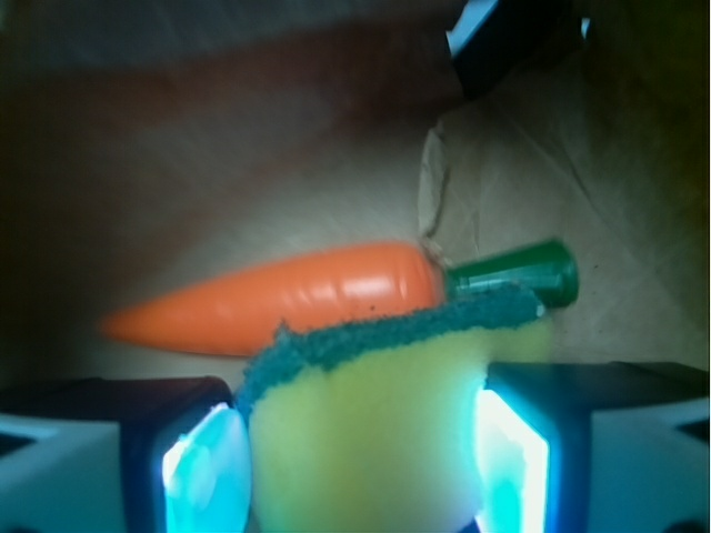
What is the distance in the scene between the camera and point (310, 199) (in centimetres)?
11.8

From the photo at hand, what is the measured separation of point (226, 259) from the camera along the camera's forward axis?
114mm

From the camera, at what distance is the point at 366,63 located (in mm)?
111

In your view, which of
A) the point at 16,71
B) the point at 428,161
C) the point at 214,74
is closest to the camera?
the point at 16,71

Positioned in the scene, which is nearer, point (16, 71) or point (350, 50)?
point (16, 71)

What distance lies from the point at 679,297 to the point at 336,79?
0.124m

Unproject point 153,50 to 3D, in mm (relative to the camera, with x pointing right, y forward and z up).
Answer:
(-40, 76, 48)

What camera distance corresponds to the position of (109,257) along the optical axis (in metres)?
0.107

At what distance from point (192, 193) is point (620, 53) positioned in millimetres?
125

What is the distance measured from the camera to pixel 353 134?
119 millimetres

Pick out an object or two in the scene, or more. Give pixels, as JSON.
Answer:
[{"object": "green sponge", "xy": [368, 422]}, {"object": "orange toy carrot", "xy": [289, 294]}]

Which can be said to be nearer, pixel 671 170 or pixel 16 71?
pixel 16 71

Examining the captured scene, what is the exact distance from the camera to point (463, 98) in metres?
0.119

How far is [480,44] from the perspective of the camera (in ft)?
0.356

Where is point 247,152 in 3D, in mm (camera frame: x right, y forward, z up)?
(-28, 112, 37)

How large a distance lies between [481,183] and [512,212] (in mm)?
13

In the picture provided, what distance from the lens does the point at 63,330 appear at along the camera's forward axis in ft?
0.354
